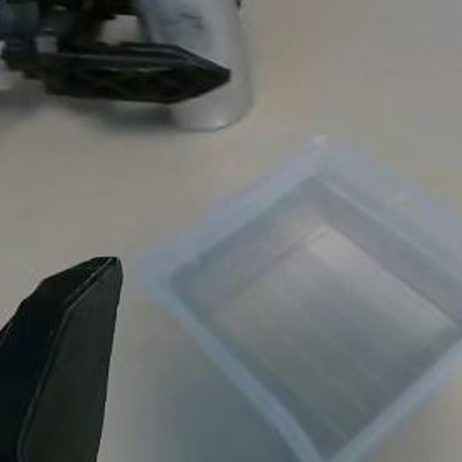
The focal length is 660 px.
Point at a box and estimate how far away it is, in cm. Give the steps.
Pixel: (321, 327)
Edge pixels: (230, 379), (440, 205)
Span in the image = sqrt((440 - 230)**2 + (379 - 205)**2) = 273 px
True span ~ 12.5 cm
Distance from the camera = focal length * true span / span in the image = 660 * 12.5 / 273 = 30.2 cm
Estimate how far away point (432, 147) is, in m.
0.346
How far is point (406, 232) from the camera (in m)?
0.305
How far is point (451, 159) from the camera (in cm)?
33.8
